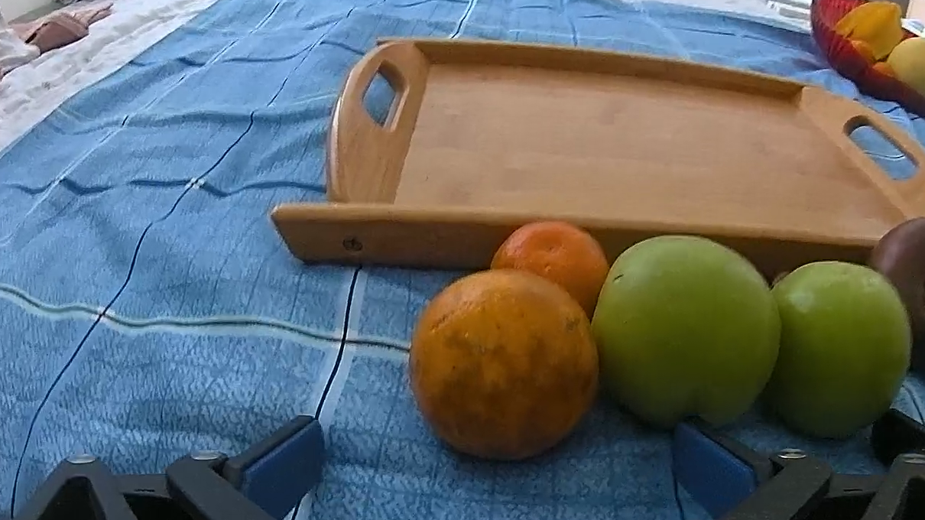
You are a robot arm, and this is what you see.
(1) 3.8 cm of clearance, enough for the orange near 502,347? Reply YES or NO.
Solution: NO
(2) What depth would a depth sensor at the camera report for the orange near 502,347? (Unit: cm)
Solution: Approximately 14.3 cm
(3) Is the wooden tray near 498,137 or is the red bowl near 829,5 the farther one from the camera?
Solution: The red bowl
